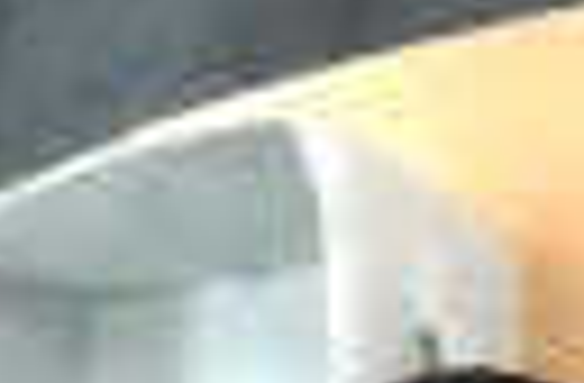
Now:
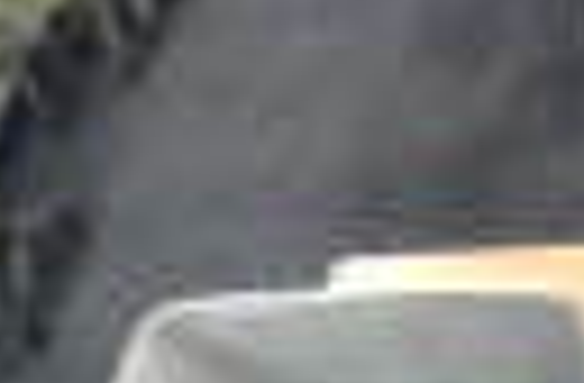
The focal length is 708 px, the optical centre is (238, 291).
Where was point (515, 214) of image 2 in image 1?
[395, 42]
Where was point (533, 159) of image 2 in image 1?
out of view
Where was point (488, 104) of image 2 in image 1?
out of view
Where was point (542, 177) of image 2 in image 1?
out of view
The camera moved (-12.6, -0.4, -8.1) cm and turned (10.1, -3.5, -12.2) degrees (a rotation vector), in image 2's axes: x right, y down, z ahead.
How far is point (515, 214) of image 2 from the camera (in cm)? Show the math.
In image 1: (395, 42)
Lens distortion: too large to triangulate
Depth by eye: about 144.0 cm
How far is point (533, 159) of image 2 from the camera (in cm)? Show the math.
In image 1: out of view, so can't triangulate
Depth by eye: about 147.1 cm
